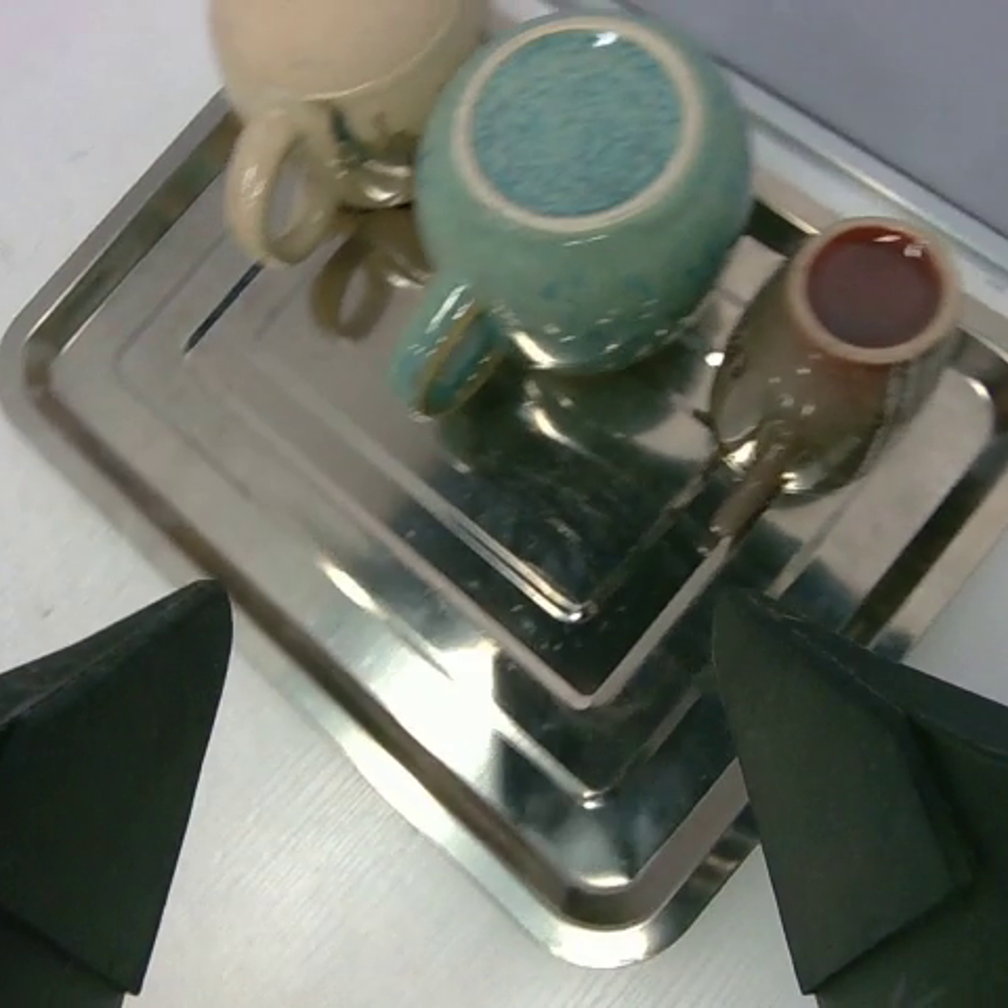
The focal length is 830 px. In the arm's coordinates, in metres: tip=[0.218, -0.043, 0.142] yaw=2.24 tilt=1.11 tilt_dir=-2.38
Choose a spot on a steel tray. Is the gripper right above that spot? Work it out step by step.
Steel tray: pixel (303, 631)
Going straight down, the gripper lands at: (551, 649)
Error right in the picture ≈ -0.091 m
Error up in the picture ≈ 0.007 m
Picture right, in the arm's axes = (cos(yaw), sin(yaw)) = (cos(2.24), sin(2.24)) = (-0.620, 0.784)
Picture up, in the arm's axes = (-sin(yaw), cos(yaw)) = (-0.784, -0.620)
Move = error right · picture right + error up · picture up = -0.091 · (-0.620, 0.784) + 0.007 · (-0.784, -0.620) = (0.051, -0.076) m
New position = tip + move = (0.218, -0.043) + (0.051, -0.076) = (0.269, -0.119) m
Length of the move = √(0.051² + (-0.076)²) = 0.092 m
Lined up (within 0.02 m)? 0.092 ≥ 0.02, so no
